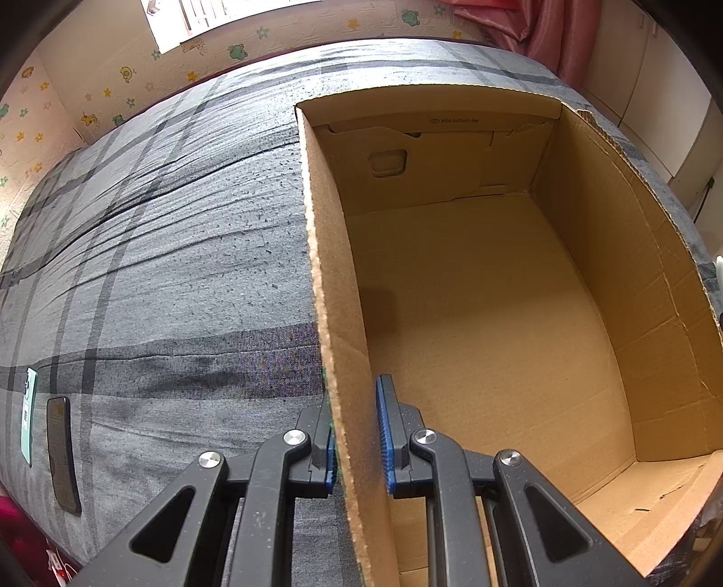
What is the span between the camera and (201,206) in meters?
0.28

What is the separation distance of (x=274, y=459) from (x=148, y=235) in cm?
35.0

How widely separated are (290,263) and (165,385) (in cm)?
15.2

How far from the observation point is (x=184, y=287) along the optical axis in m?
0.23

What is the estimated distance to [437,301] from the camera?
0.20 m

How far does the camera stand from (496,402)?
16.3 centimetres

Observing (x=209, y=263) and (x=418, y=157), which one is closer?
(x=418, y=157)

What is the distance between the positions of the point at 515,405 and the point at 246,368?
192mm

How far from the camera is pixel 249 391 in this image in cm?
18.3

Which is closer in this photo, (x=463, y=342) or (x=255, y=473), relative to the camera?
(x=255, y=473)

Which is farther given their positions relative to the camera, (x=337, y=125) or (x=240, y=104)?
(x=240, y=104)

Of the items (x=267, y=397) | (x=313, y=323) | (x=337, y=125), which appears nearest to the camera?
(x=337, y=125)

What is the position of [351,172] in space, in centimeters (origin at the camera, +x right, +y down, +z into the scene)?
(-0.4, -10.7, 19.4)

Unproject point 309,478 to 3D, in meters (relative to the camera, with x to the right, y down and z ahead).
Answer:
(-0.013, 0.046, 0.067)

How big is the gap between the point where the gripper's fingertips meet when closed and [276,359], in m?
0.08

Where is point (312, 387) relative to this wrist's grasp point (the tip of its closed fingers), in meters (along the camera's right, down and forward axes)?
(-0.029, 0.016, 0.051)

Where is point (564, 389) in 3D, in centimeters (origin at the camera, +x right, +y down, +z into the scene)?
(15.2, 5.7, 15.7)

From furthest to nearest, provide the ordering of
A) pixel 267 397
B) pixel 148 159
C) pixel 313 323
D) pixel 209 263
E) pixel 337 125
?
pixel 148 159 → pixel 209 263 → pixel 313 323 → pixel 267 397 → pixel 337 125

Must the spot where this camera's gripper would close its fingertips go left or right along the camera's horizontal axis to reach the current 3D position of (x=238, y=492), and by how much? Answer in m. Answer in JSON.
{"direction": "left", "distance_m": 0.034}

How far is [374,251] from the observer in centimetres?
21.8

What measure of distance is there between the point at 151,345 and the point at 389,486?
245 mm

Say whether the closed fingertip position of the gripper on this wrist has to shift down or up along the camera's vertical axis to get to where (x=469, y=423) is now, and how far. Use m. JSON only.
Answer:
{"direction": "down", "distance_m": 0.037}

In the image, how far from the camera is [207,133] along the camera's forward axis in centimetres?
37.1

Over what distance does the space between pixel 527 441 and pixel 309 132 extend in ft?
0.79

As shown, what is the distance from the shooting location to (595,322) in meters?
0.17

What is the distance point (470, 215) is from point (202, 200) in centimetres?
30.2

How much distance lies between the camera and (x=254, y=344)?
0.20 meters
